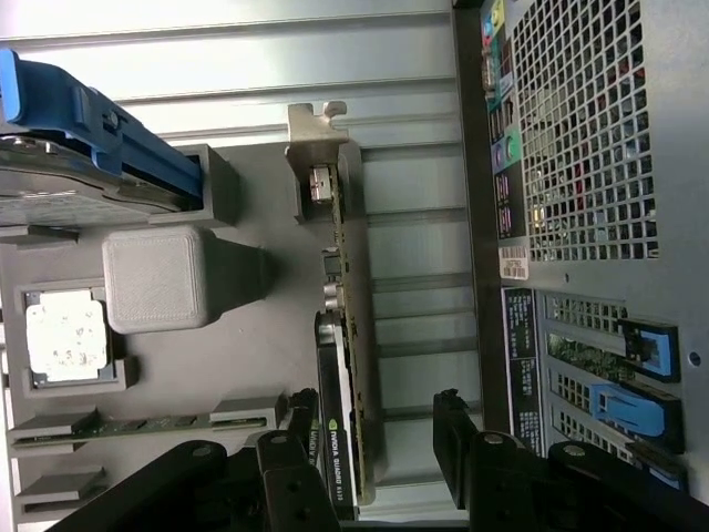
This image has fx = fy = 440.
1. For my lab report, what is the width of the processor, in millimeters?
The width across the processor works out to 45 millimeters.
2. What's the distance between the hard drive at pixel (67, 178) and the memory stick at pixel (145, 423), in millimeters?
The 3D distance between the hard drive and the memory stick comes to 167 millimeters.
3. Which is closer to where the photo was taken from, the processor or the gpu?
In the comparison between the processor and the gpu, the closer to the camera is the gpu.
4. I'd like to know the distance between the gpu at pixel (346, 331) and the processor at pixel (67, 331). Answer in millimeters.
A straight line from the gpu to the processor would be 166 millimeters long.
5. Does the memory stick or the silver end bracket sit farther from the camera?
Seen from the camera, of the memory stick and the silver end bracket the further one is the memory stick.
